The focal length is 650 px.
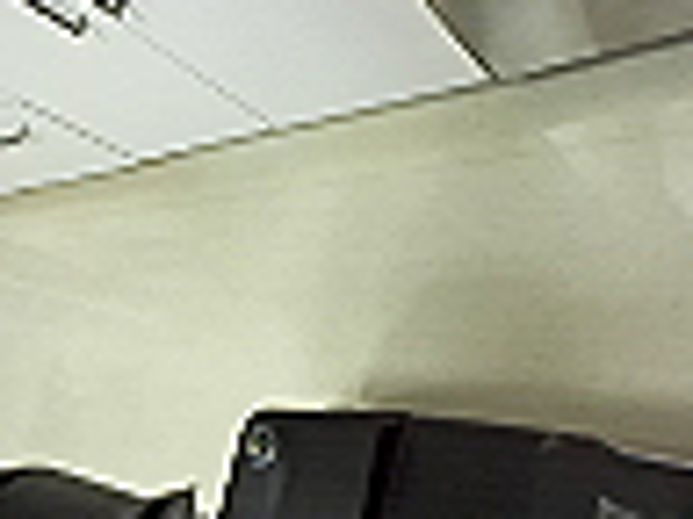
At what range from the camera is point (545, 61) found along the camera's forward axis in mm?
1004

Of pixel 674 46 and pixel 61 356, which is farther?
pixel 61 356

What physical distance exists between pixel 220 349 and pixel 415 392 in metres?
0.487

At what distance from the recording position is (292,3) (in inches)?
37.30

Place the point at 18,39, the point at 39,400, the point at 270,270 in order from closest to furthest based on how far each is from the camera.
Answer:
the point at 18,39 → the point at 270,270 → the point at 39,400

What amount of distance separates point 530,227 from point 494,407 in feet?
0.955

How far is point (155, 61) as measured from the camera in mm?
1149

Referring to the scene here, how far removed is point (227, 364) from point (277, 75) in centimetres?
61.1

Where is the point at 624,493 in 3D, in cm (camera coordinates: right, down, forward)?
(25.6, 21.7, 63.4)

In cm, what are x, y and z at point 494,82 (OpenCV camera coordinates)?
(26.5, -32.1, 119.3)

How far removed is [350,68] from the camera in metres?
1.091

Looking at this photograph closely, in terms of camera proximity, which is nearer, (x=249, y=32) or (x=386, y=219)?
(x=249, y=32)

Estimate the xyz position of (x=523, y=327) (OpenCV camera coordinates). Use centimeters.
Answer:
(26.9, 10.5, 103.1)

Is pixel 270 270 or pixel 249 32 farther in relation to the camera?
pixel 270 270

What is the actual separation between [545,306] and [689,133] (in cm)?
32.1

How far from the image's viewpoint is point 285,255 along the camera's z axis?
1.371 metres

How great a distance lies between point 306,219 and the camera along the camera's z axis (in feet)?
4.478

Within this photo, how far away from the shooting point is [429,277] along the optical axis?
1150 millimetres

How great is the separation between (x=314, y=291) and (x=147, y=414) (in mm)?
519

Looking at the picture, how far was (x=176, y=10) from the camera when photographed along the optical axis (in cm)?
99.7

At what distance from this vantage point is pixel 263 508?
2.845 feet

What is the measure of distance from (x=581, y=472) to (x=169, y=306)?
1096 millimetres

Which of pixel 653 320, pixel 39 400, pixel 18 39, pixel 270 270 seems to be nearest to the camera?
pixel 653 320
